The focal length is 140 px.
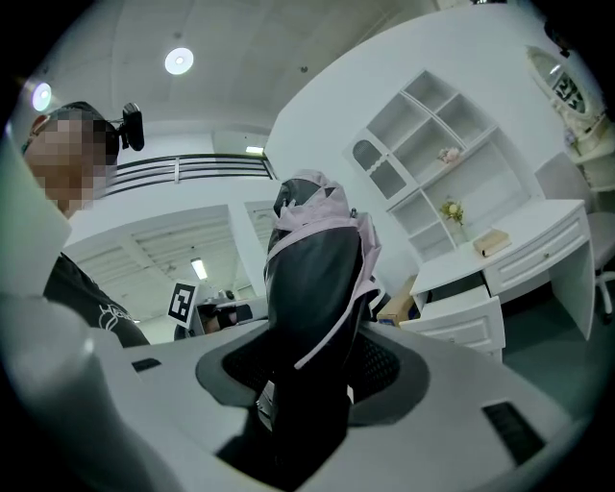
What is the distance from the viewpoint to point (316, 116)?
1.534 m

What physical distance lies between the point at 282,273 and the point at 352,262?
0.044 m

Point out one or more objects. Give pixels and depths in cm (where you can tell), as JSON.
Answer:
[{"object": "drawer", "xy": [463, 310]}, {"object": "umbrella", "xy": [317, 289], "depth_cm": 8.2}]

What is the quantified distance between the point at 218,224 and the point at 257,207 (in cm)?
87.4

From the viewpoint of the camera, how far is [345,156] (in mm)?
1176

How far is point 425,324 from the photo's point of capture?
42.6 centimetres

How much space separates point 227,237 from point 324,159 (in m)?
2.361

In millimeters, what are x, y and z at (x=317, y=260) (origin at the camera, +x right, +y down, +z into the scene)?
(5, 8, 85)

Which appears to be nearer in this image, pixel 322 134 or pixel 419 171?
pixel 419 171

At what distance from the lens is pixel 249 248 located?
5.298 ft

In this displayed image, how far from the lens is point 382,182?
101.0cm

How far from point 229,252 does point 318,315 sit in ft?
11.959

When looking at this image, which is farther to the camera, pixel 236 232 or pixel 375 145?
pixel 236 232

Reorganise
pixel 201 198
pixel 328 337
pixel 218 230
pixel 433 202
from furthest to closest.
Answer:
pixel 218 230
pixel 201 198
pixel 433 202
pixel 328 337

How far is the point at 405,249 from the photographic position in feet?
3.982

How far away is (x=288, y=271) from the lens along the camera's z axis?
0.087m

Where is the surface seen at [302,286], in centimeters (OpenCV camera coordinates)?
(-0.4, 2.4, 8.3)

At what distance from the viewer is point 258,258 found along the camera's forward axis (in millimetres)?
1616
